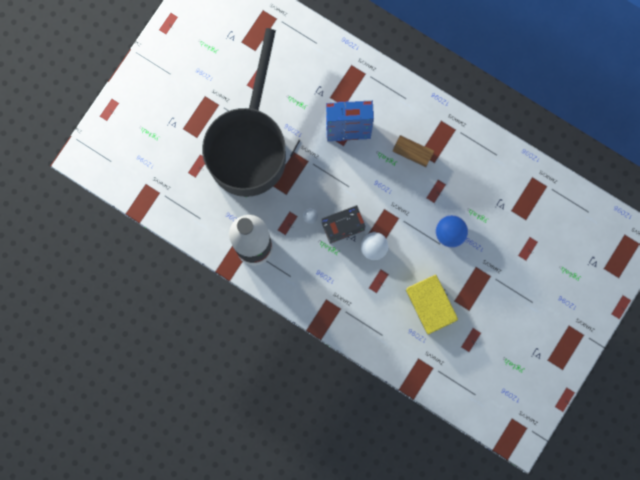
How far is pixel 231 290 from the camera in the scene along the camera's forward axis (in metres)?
3.11

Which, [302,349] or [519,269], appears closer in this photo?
[519,269]

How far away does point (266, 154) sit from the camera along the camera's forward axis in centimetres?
243.7

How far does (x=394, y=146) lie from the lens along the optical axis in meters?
2.42

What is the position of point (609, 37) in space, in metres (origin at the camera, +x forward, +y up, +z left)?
(2.523, 0.441, -0.630)

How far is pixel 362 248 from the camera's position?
237.3 cm

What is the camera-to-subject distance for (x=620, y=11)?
2.38 meters

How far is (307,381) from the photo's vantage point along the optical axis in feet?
10.08

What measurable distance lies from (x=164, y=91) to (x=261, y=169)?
268 mm

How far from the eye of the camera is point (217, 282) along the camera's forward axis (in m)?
3.11

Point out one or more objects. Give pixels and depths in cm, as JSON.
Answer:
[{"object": "pot", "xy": [247, 141], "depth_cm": 244.1}]

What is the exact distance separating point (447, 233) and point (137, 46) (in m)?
0.77

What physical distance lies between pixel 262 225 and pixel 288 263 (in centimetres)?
21.2

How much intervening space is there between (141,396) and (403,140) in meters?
1.11

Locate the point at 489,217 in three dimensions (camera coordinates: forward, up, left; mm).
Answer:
(2421, 47, -354)

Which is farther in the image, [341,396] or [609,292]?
[341,396]

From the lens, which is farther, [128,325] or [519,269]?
[128,325]

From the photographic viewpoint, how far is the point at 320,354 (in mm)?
3081
